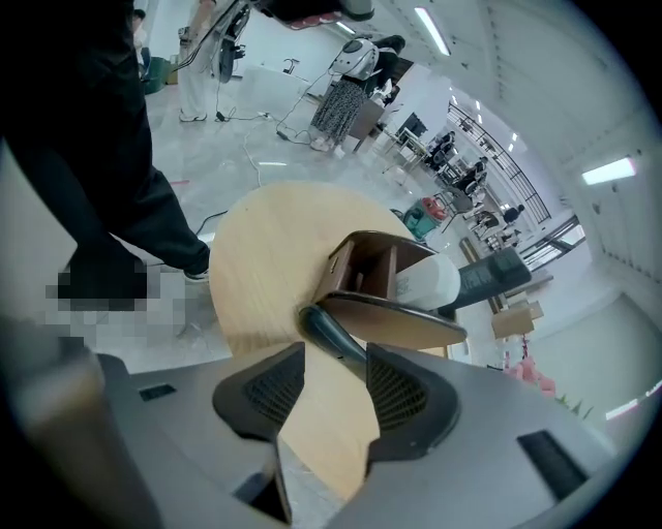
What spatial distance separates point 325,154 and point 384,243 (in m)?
1.82

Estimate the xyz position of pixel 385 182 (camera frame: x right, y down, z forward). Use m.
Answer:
(0.733, -1.171, 1.991)

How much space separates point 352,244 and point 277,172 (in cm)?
112.9

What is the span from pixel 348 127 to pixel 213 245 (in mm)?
1999

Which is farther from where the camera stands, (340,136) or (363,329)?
(340,136)

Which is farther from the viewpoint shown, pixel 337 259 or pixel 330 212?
pixel 330 212

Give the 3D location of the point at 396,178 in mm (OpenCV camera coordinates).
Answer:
(1107, -1524, 2414)

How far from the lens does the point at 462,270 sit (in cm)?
16.2

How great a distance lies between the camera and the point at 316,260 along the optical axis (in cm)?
23.3

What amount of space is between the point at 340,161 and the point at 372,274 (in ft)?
6.15

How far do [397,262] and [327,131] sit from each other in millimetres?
1871

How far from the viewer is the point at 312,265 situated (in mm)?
228

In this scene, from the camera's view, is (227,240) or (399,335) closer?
(399,335)

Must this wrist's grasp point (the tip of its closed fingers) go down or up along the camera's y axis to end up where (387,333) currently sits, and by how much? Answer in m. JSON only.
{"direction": "down", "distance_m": 0.024}

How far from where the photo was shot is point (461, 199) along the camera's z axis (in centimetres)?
189.4

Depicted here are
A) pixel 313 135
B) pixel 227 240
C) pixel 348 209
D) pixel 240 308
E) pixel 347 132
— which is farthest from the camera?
pixel 313 135

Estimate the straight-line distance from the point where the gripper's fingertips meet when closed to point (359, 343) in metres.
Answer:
0.12

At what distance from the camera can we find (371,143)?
314.2cm

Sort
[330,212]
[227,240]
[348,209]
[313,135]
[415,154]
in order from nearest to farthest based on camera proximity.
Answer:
[227,240] → [330,212] → [348,209] → [313,135] → [415,154]

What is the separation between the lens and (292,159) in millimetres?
1178

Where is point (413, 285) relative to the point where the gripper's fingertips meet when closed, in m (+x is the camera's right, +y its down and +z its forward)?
(0.086, -0.033, 0.037)

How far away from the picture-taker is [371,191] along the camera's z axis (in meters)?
1.59

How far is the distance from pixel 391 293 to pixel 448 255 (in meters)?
2.38

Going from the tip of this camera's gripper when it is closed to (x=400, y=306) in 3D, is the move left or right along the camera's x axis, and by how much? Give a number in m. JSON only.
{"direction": "right", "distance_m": 0.064}

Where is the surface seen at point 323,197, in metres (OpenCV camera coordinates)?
(-0.022, -0.143, 0.315)

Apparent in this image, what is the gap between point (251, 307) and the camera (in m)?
0.16

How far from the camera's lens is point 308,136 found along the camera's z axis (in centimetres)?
160.2
